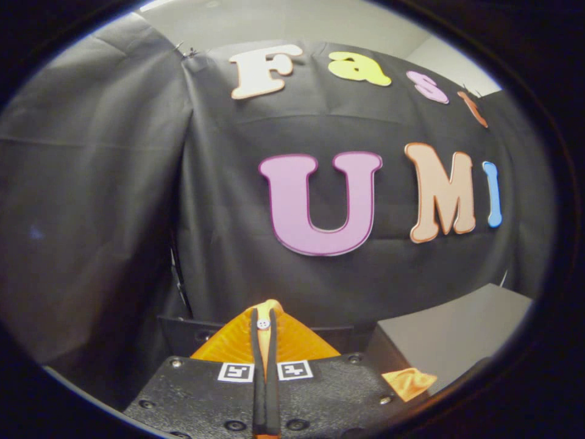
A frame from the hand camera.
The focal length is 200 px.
the spot at pixel x=373, y=95 compared to the spot at pixel x=159, y=204, nearer: spot at pixel x=159, y=204
distance between the spot at pixel x=159, y=204 and the spot at pixel x=150, y=194 (centimetres): 4
the spot at pixel x=384, y=125 camera distance (centimetres): 46
range to the spot at pixel x=385, y=236 (centimetres): 50
range the spot at pixel x=373, y=95 to the spot at pixel x=384, y=125 (centimetres): 14
